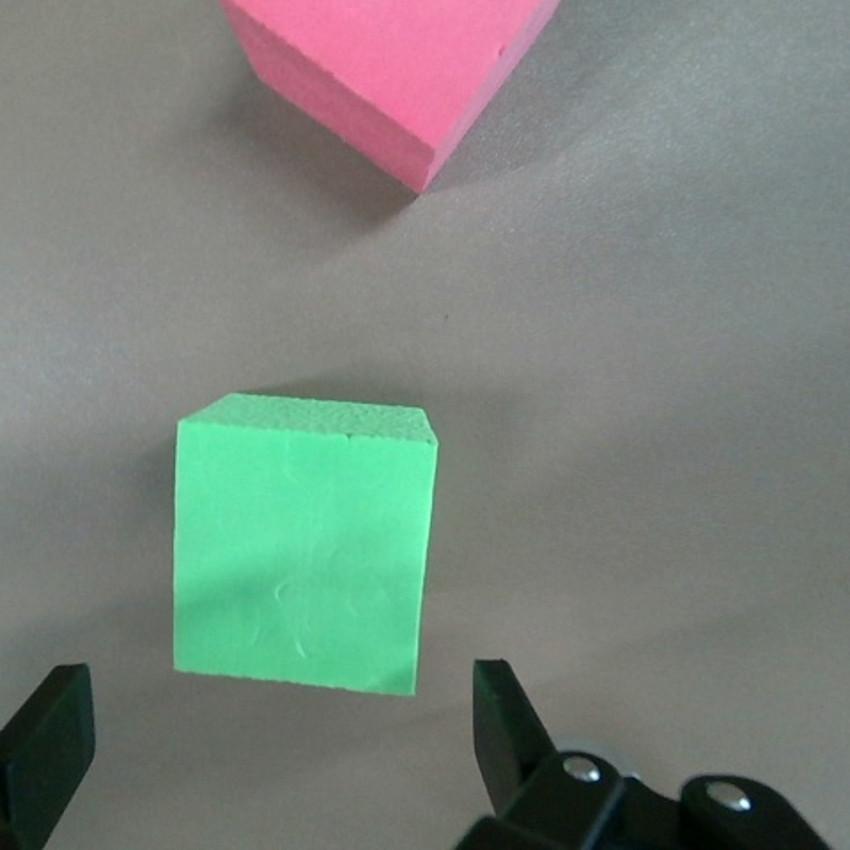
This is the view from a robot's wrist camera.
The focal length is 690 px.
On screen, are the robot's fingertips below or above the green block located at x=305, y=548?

The robot's fingertips appear below the green block located at x=305, y=548 in the picture.

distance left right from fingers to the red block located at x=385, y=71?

Roughly 0.9 inches to the right.

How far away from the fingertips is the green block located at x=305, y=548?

Approximately 1.5 inches.

